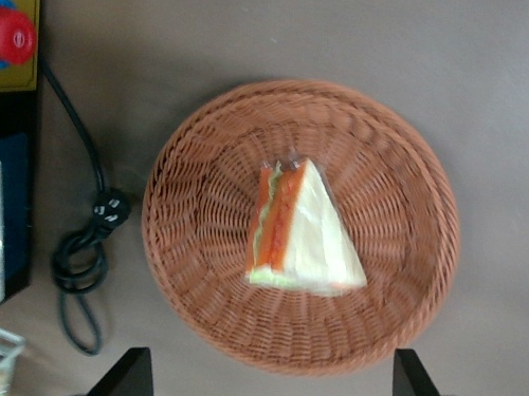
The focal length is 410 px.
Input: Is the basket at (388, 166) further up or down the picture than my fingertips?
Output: up
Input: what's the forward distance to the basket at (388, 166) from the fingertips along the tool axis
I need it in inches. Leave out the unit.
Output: 9.3
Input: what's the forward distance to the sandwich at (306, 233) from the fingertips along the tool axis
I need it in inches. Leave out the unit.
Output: 6.6
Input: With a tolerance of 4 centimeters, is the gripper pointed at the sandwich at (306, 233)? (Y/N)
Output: Y
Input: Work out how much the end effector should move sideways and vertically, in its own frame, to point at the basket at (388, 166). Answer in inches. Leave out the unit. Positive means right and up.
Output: [+3.6, +2.7]
